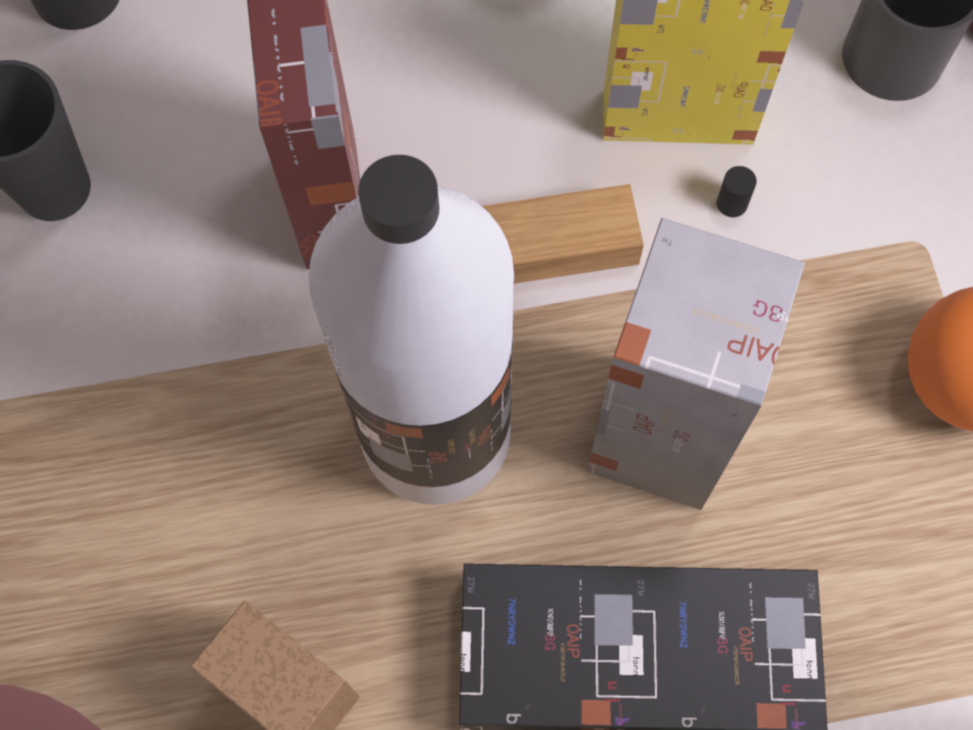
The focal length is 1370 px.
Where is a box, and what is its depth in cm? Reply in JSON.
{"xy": [303, 113], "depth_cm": 67.7}
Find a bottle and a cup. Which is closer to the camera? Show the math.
Bottle: pixel (419, 329), depth: about 55.7 cm
Cup: pixel (49, 162), depth: about 78.7 cm
Depths: 55.7 < 78.7
Closer to the camera: bottle
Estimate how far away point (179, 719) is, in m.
0.751
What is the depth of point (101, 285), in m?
0.839
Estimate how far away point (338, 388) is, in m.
0.815
